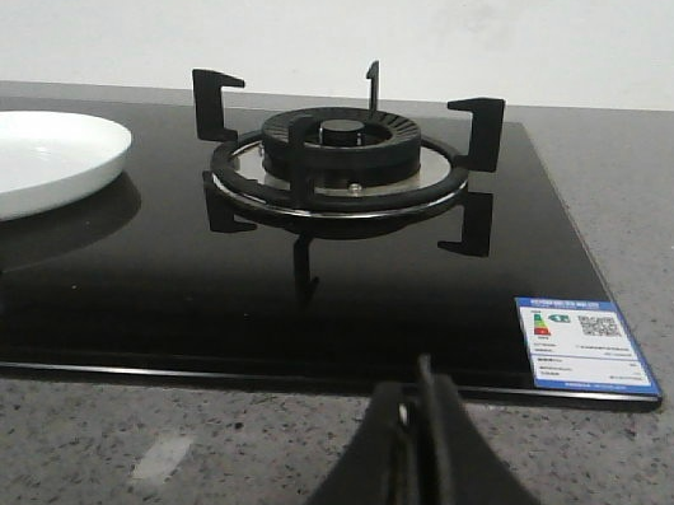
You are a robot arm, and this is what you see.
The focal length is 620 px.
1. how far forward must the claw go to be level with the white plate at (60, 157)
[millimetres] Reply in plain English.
The approach-axis offset between the TCP and the white plate at (60, 157) is 332 millimetres.
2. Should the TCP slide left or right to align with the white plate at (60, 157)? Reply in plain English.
In the photo, the white plate at (60, 157) is found to the left of the gripper.
